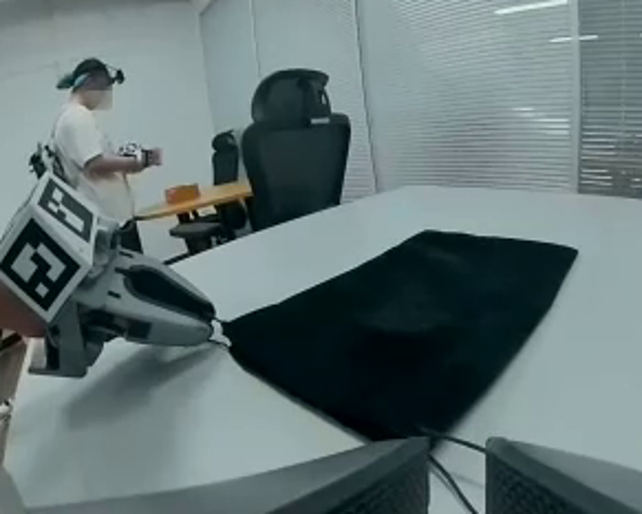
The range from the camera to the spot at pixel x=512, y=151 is 114.7 cm.
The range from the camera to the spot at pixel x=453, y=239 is 44.8 cm.
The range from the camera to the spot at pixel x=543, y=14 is 86.9 cm.
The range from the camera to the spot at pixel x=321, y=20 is 179.5 cm.
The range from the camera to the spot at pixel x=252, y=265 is 55.2 cm.
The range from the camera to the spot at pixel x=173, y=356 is 34.9 cm.
